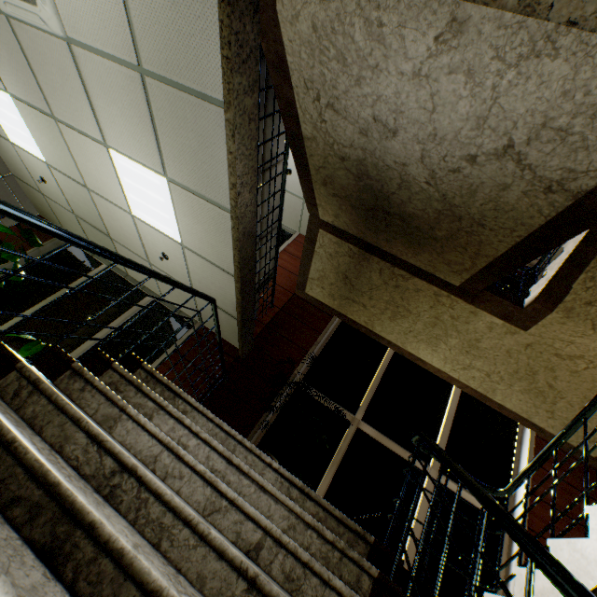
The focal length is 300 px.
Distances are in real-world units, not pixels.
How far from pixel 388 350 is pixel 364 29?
17.1 ft

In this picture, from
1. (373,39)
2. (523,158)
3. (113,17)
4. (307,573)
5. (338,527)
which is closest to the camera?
(307,573)

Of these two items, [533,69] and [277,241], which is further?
[277,241]

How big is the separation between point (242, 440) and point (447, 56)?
2.83m

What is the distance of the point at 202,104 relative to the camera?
97.0 inches

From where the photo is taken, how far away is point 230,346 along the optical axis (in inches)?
216

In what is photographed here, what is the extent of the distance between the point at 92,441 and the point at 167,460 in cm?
42

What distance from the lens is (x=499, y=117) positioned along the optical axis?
5.81 ft

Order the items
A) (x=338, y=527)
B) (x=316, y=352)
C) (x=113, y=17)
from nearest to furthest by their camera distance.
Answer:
(x=338, y=527) → (x=113, y=17) → (x=316, y=352)

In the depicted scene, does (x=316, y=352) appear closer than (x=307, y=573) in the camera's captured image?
No

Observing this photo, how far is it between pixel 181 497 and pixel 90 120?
13.4ft

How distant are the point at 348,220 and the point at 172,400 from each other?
124 inches

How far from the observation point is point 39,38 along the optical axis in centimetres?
305

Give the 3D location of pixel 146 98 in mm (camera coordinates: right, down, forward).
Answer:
(-1406, -1856, 2770)

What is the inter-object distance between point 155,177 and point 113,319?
11.3 feet

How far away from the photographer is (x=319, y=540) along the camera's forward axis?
1.81 meters

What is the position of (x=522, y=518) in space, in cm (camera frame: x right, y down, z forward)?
(168, 164, 223)

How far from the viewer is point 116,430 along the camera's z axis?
178 cm

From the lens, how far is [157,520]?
132 cm

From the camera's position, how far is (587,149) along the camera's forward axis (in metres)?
1.66

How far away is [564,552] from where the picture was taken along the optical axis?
1707mm

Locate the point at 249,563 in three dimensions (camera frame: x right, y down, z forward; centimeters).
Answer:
(-21, 112, 126)
